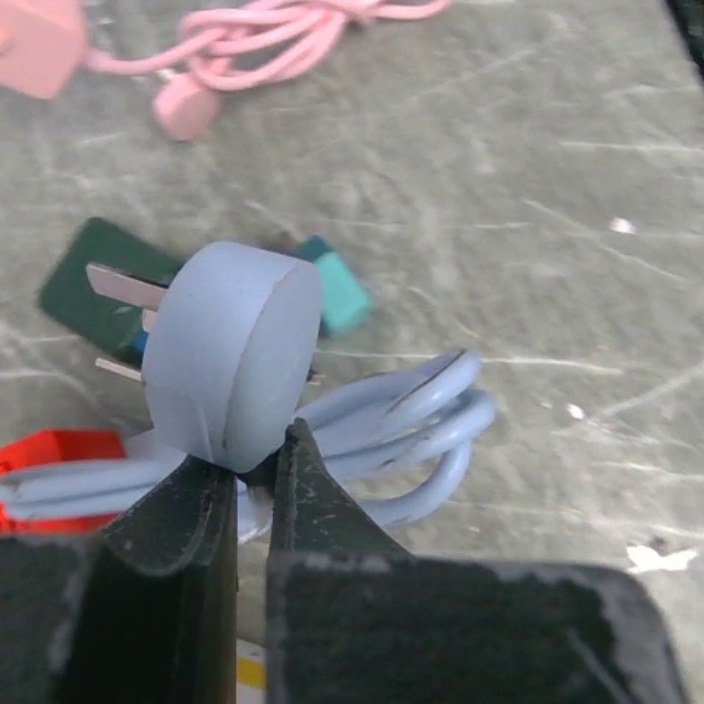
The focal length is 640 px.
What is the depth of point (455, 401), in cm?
16.1
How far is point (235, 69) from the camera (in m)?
0.37
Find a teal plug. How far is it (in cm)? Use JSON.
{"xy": [343, 297], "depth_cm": 31.5}
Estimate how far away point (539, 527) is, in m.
0.33
